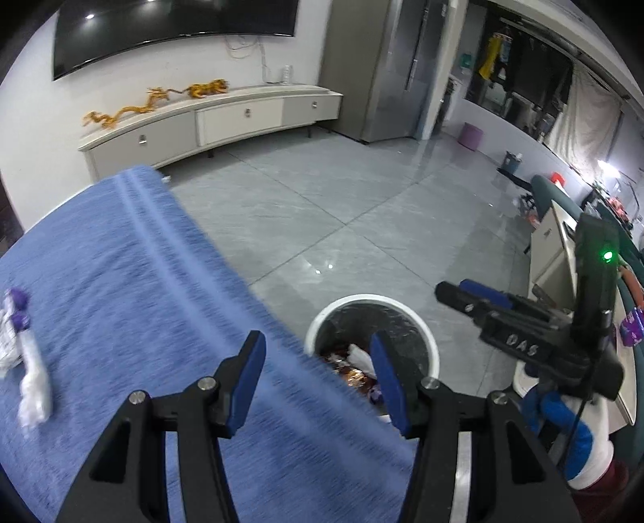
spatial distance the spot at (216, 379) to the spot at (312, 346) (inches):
13
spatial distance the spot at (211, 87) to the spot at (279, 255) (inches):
44
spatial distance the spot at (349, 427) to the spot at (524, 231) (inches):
84
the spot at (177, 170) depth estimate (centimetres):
119
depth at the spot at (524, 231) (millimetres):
1443
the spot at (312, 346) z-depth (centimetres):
39
